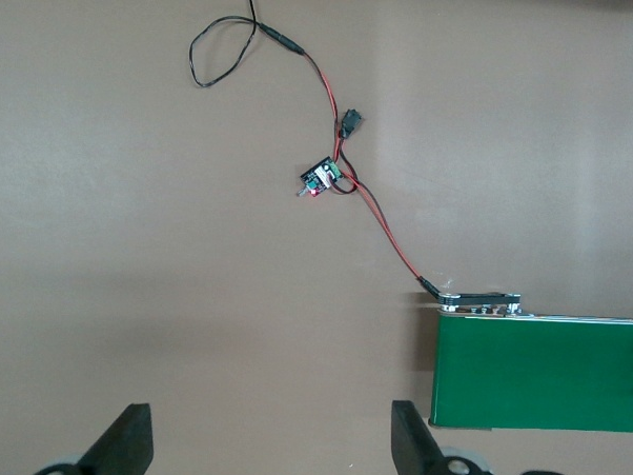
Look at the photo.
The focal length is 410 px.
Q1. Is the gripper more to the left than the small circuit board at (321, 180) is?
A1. Yes

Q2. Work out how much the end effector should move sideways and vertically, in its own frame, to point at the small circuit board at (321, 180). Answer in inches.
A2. 1.5 right / 5.2 up

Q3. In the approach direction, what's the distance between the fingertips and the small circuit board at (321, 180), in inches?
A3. 16.2

